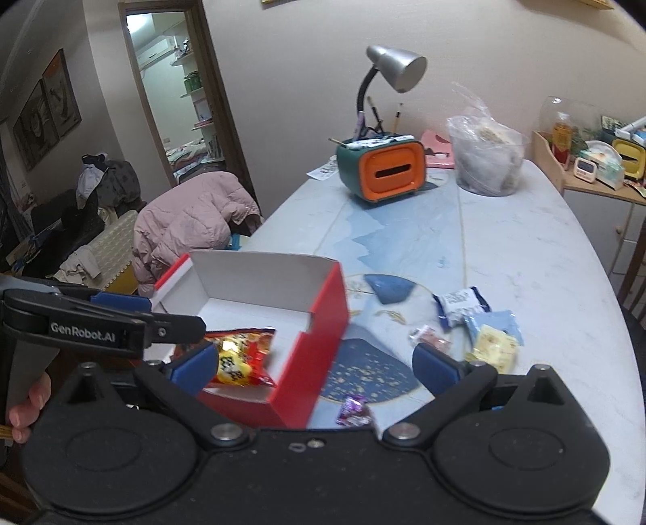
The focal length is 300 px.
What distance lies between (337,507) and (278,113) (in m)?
1.331

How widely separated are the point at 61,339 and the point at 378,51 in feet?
3.070

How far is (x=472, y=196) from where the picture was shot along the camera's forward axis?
0.675 meters

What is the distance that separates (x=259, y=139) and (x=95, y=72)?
4.523ft

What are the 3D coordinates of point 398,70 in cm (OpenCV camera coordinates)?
(21.9, -54.6, 64.6)

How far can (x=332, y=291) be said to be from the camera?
368 mm

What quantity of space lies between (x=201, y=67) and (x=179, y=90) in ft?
2.479

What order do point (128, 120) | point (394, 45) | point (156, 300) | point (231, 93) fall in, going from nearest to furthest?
point (156, 300) < point (394, 45) < point (231, 93) < point (128, 120)

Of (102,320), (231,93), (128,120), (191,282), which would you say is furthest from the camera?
(128,120)

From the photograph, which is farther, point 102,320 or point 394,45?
point 394,45

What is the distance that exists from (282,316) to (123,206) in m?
1.814

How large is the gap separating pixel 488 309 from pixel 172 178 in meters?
2.314

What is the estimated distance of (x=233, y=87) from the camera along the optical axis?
1.119 meters

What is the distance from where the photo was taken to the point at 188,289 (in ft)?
1.627

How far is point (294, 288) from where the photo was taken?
0.451 meters

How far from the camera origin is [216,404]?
28.4cm

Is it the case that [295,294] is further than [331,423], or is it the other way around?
[295,294]

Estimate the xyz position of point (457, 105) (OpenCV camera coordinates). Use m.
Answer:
(0.504, -0.607, 0.868)

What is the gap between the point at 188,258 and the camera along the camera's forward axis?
489mm

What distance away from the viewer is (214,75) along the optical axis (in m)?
2.217

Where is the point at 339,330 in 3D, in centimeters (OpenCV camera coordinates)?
(3.2, 7.7, 40.9)

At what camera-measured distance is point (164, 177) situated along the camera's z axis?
6.540ft

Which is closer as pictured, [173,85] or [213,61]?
[213,61]
